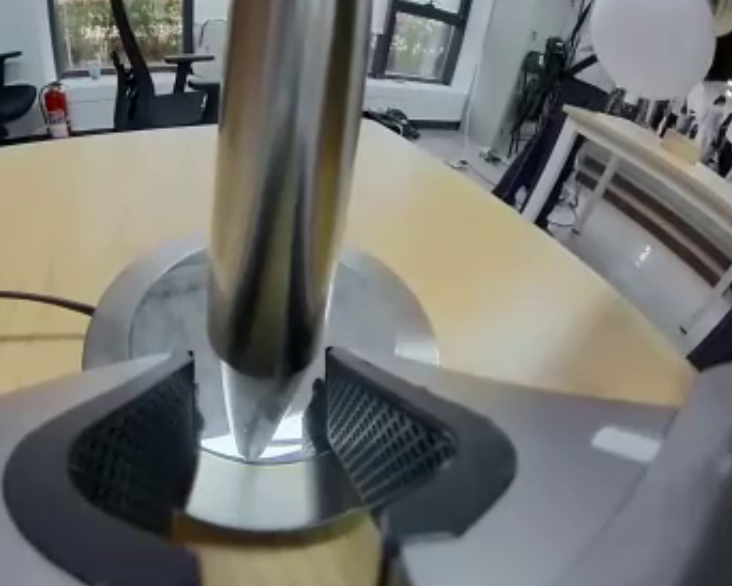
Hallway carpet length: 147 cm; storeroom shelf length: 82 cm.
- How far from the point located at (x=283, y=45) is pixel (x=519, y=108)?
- roughly 3.392 m
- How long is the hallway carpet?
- 147 cm
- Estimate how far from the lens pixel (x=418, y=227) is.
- roughly 0.262 m
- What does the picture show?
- A gripper's fingers are around a shiny metal cylinder with a pointed tip, above a round silvery base on a light wood table.
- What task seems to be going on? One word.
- Grasping
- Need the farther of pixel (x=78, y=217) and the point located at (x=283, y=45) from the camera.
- pixel (x=78, y=217)
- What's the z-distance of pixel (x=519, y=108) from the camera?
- roughly 2.670 m
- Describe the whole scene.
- A gripper with dark textured finger pads reaches over a light wood table, with a shiny metal cylinder with a pointed tip between its fingers. Below it is a round, silvery base with a reflective surface. Behind the table are office chairs, windows, a red fire extinguisher and another table on the right.
